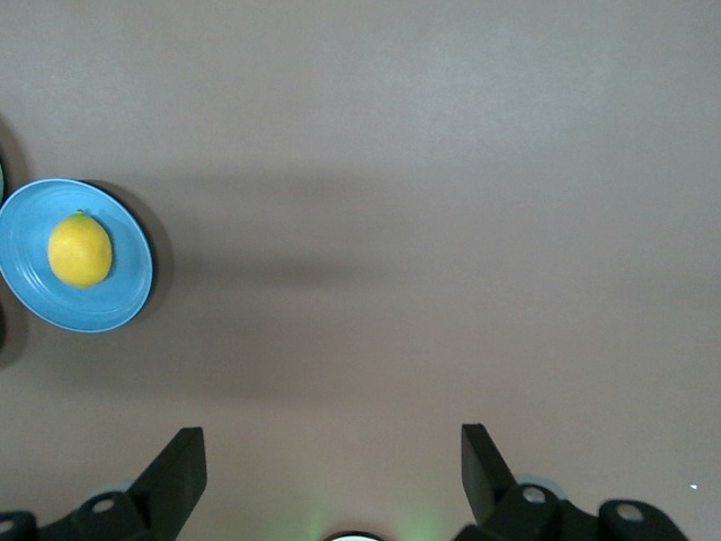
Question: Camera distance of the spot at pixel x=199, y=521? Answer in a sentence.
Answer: The spot at pixel x=199, y=521 sits 68.9 cm from the camera.

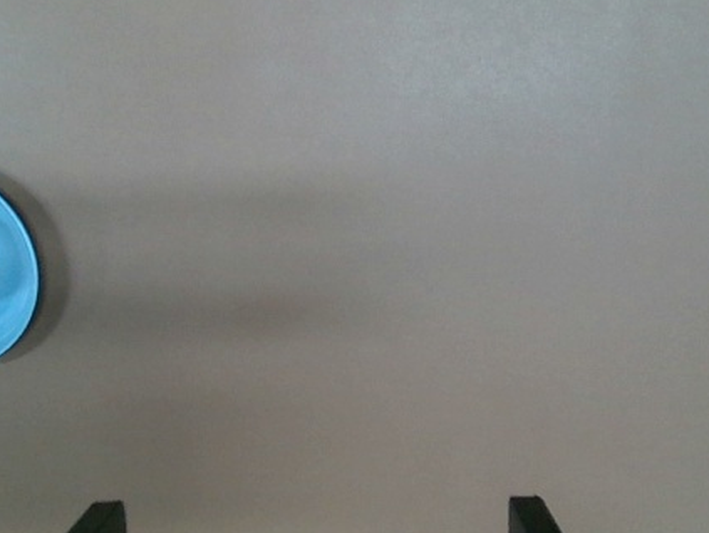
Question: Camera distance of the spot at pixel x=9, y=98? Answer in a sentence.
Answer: The spot at pixel x=9, y=98 sits 57.6 cm from the camera.

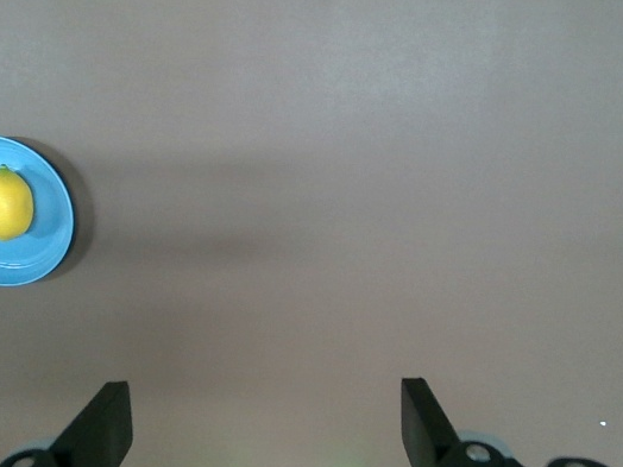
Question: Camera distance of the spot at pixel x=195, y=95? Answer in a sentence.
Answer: The spot at pixel x=195, y=95 sits 56.0 cm from the camera.

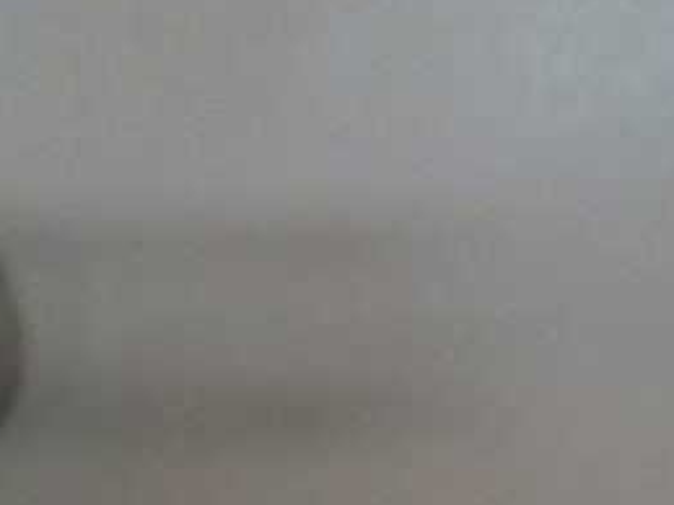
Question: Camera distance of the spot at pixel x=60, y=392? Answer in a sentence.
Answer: The spot at pixel x=60, y=392 sits 63.7 cm from the camera.

